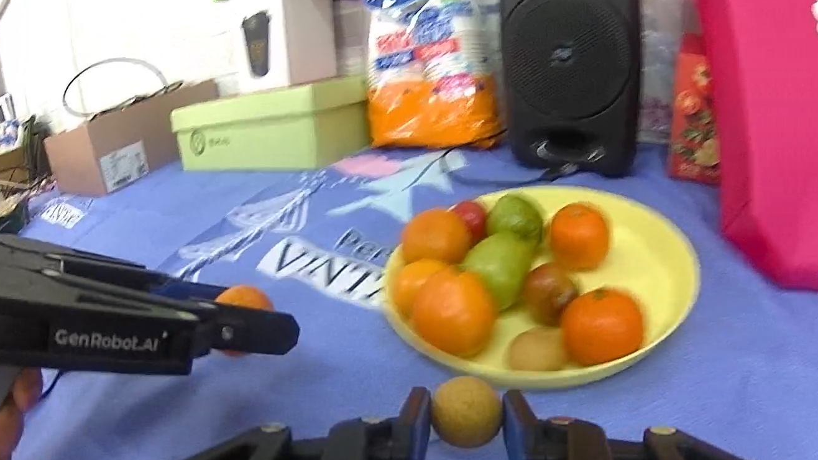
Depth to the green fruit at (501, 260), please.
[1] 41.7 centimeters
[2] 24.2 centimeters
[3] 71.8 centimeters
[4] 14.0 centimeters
[2] 24.2 centimeters
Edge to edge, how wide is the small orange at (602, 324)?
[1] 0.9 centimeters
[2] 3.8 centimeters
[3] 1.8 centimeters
[2] 3.8 centimeters
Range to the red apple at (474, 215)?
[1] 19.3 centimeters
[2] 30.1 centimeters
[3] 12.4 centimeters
[2] 30.1 centimeters
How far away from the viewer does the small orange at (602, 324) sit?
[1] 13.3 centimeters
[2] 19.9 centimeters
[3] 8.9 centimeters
[2] 19.9 centimeters
